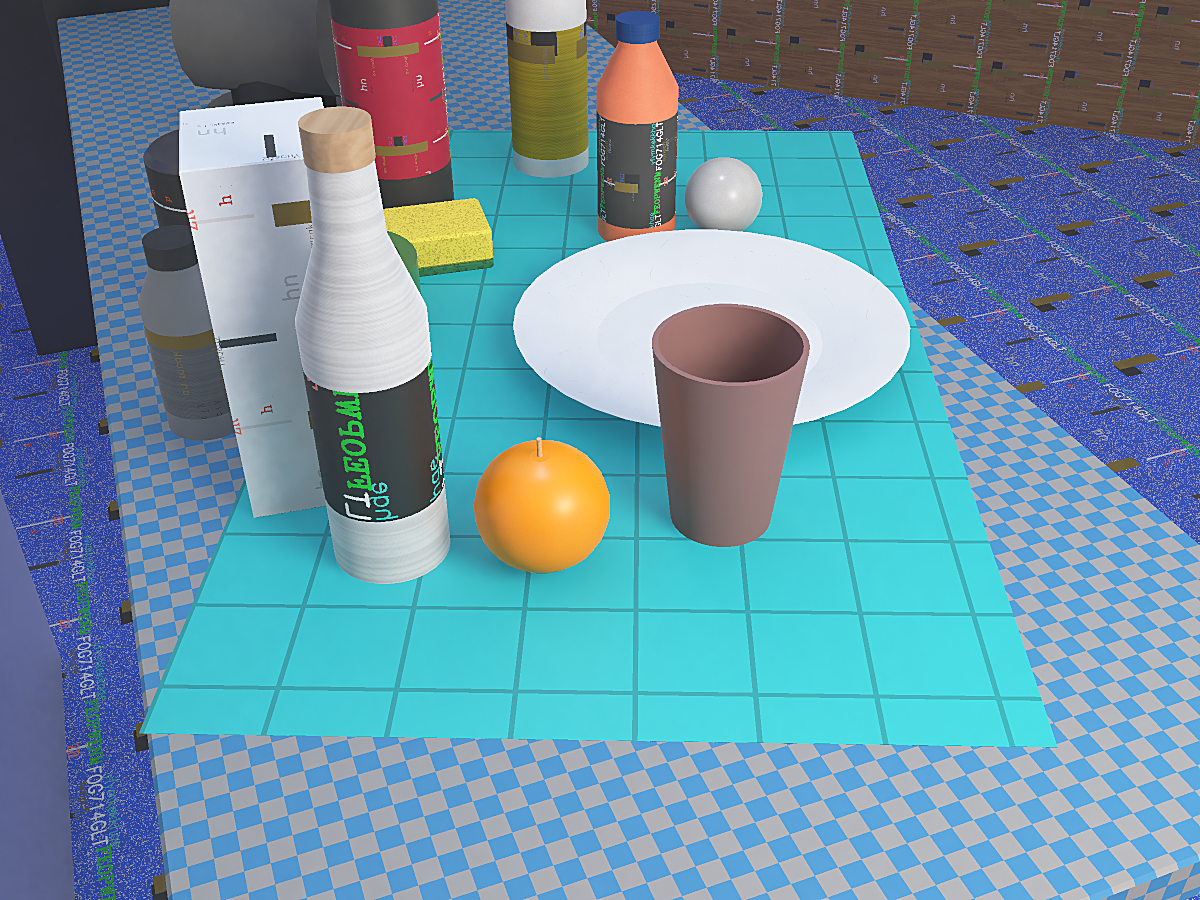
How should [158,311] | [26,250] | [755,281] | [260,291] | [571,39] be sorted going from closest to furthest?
1. [260,291]
2. [158,311]
3. [755,281]
4. [571,39]
5. [26,250]

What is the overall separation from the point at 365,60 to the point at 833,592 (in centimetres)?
50.9

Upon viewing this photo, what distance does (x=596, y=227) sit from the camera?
96.6cm

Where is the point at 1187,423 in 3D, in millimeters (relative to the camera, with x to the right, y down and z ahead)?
(1058, -48, 2315)

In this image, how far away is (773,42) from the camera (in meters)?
3.615

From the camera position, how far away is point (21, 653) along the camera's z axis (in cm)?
156.3

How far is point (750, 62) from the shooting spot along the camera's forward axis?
3674 mm

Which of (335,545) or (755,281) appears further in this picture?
(755,281)

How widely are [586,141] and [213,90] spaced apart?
1.298ft

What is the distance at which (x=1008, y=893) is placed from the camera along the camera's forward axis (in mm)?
498

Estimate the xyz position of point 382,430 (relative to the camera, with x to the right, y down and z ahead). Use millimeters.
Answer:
(-100, -9, 592)

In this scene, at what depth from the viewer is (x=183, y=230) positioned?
2.312 feet

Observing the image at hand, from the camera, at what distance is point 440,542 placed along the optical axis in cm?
65.3

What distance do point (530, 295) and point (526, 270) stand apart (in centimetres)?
7.1

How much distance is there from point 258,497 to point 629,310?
29.1cm

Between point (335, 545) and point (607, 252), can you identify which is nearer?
point (335, 545)

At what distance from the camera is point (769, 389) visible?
0.600 meters
